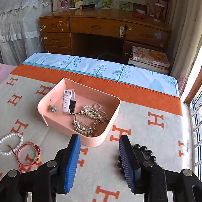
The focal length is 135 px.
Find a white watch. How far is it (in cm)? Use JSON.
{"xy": [68, 102], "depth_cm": 30.5}
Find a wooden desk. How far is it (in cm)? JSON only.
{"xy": [104, 26], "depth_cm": 93.6}
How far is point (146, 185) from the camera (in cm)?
6.6
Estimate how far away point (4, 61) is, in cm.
136.9
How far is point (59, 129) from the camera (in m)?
0.290
